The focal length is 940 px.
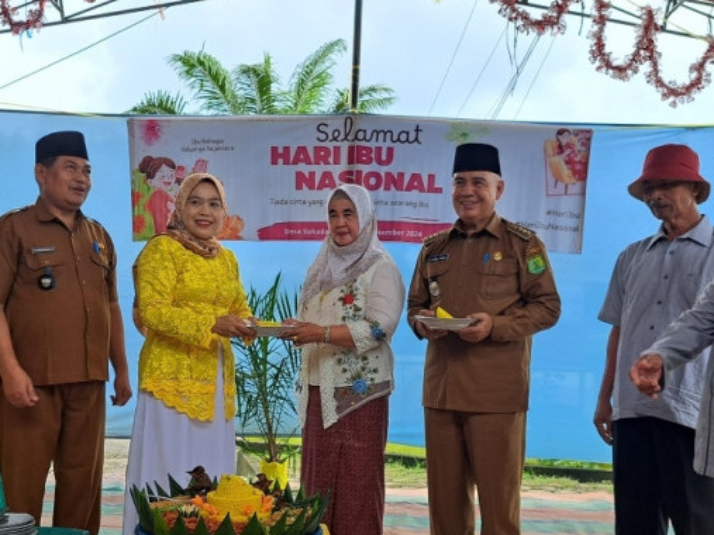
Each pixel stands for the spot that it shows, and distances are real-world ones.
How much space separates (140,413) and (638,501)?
1816 mm

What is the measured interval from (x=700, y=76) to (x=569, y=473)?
10.9 ft

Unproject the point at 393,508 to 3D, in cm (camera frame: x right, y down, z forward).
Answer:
(23, 153, 591)

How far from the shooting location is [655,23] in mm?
5216

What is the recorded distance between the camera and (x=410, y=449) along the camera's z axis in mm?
6852

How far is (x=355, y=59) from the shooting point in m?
6.25

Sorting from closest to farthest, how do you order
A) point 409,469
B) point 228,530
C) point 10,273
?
point 228,530 < point 10,273 < point 409,469

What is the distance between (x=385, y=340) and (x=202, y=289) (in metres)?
0.74

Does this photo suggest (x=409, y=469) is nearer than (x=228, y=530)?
No

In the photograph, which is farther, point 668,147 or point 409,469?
point 409,469

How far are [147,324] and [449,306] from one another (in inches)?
46.7

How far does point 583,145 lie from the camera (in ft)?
19.9

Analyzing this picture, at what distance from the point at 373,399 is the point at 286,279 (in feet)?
9.75

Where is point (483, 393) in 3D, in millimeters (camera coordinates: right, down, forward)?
(481, 478, 3546)

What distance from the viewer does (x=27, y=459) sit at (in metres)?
3.38

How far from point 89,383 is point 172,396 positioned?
393 millimetres

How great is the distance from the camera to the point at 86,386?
11.5ft

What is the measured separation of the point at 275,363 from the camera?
6.02 m

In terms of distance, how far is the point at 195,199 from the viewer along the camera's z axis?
138 inches

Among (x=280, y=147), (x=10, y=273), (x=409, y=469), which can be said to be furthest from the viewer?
(x=409, y=469)

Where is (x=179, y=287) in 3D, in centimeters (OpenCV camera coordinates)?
(-64, 7, 338)

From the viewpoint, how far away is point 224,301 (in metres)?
3.51

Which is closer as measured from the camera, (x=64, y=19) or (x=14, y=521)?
(x=14, y=521)
